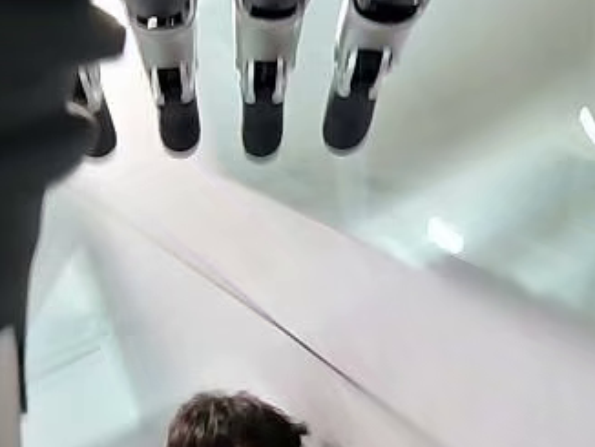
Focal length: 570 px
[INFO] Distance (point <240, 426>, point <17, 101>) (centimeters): 66
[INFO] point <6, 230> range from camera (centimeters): 7
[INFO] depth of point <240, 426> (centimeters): 67
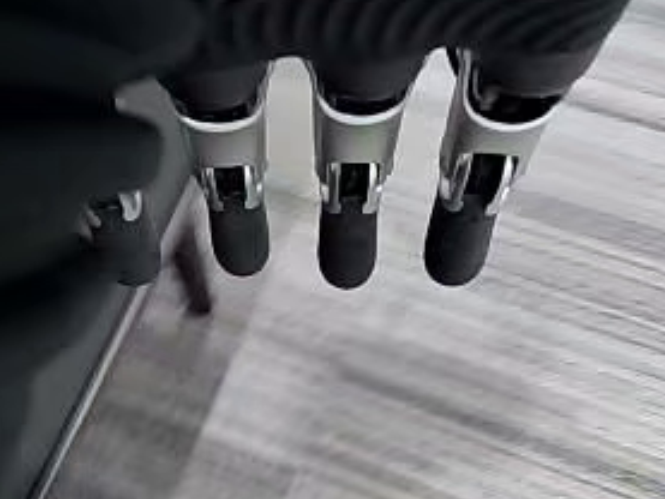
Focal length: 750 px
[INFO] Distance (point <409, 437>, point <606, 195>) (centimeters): 27
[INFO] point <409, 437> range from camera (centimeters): 56
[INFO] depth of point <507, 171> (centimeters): 17
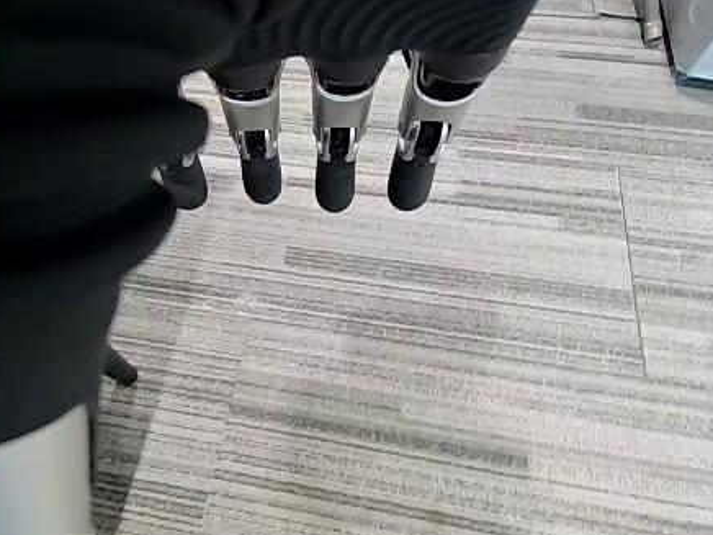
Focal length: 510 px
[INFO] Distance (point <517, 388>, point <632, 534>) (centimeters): 16
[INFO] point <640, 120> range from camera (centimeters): 77
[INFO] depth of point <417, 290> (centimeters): 63
